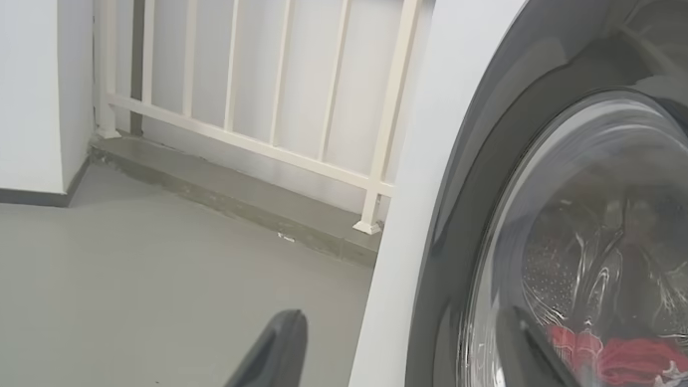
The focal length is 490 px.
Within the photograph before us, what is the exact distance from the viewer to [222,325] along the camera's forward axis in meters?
1.049

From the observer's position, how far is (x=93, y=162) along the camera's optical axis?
191.3cm

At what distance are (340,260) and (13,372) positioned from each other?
2.745 feet

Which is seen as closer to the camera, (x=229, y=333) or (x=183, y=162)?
(x=229, y=333)

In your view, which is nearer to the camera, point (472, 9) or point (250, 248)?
point (472, 9)

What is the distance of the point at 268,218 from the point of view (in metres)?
1.602

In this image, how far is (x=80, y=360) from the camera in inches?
34.67

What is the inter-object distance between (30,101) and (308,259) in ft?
2.989

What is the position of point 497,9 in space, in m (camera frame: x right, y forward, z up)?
(0.145, 0.455, 0.172)

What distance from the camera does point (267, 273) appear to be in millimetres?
1320

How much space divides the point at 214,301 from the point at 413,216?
76.1 centimetres

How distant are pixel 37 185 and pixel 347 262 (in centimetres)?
97.7

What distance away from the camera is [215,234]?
1.521m

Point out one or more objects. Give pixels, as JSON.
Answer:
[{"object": "clothes", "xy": [620, 358]}]

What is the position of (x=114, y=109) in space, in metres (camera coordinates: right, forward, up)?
(-0.802, 1.828, 0.288)

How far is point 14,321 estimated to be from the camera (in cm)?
96.6

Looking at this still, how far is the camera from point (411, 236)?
52.6 cm

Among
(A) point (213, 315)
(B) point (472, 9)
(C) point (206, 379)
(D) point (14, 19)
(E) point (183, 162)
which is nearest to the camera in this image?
(B) point (472, 9)
